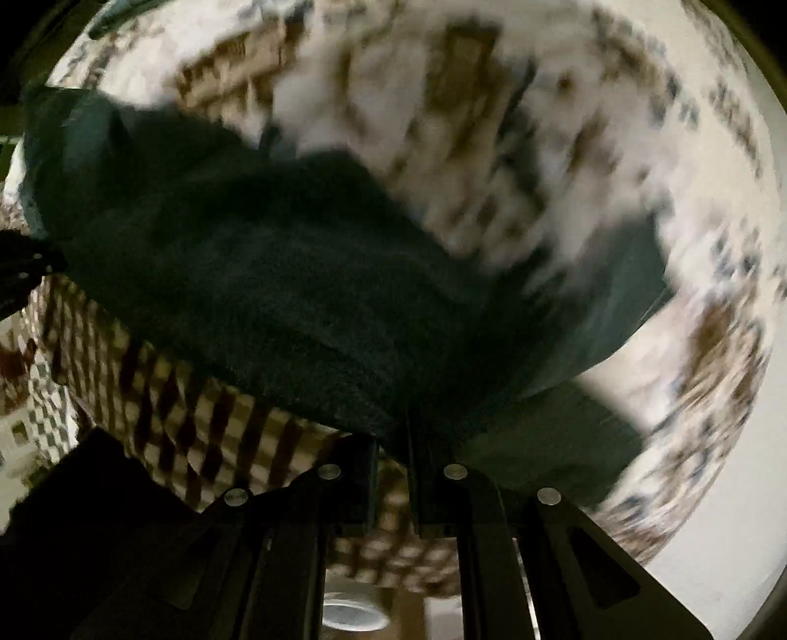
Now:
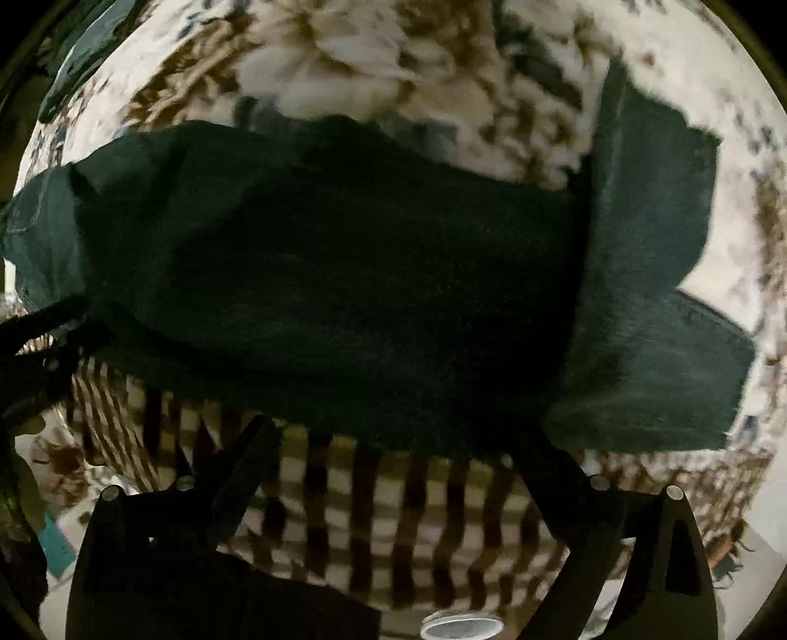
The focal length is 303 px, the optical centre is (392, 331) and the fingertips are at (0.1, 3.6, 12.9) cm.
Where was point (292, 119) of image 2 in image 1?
[302, 163]
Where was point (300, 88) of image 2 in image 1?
[320, 135]
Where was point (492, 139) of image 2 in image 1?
[453, 220]
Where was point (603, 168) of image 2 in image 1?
[539, 273]
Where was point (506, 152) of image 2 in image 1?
[461, 235]
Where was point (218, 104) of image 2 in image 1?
[251, 118]
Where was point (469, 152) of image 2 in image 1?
[431, 227]
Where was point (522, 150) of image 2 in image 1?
[474, 237]
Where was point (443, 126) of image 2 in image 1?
[417, 203]
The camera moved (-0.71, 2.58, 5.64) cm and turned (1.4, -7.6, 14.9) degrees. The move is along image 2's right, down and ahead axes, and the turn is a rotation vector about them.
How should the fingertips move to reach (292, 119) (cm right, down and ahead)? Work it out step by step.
Same point in image 1: (302, 163)
Lens distortion: too large to triangulate
Estimated depth ≈ 14.2 cm
Right of the camera ≈ -6.0 cm
Down from the camera ≈ -12.7 cm
Offset = (right, down, depth) - fingertips = (-6.0, -12.7, 14.2) - (0.1, 3.6, 12.9) = (-6.1, -16.3, 1.3) cm
Between the fingers? no
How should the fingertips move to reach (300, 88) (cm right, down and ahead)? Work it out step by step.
Same point in image 1: (320, 135)
Lens distortion: too large to triangulate
Estimated depth ≈ 13.7 cm
Right of the camera ≈ -5.7 cm
Down from the camera ≈ -15.1 cm
Offset = (right, down, depth) - fingertips = (-5.7, -15.1, 13.7) - (0.1, 3.6, 12.9) = (-5.8, -18.7, 0.8) cm
Between the fingers? no
